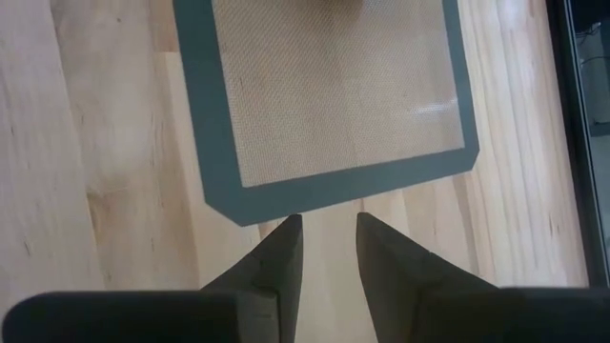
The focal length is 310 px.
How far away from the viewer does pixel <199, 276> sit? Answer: The estimated depth of pixel <199, 276> from the camera is 7.5 inches.
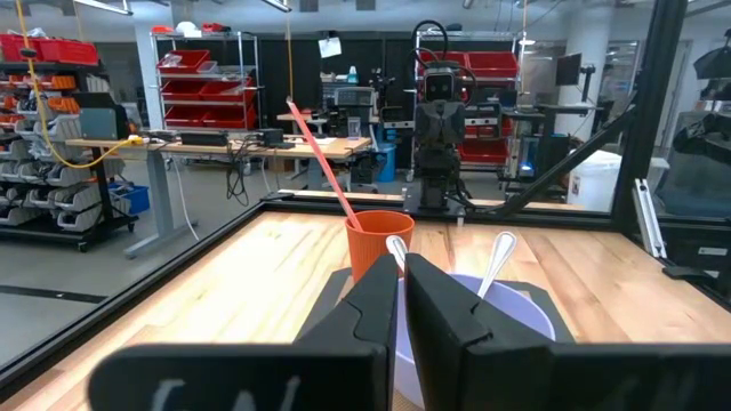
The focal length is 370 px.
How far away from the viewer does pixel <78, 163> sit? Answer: The estimated depth of pixel <78, 163> from the camera is 93.9 inches.
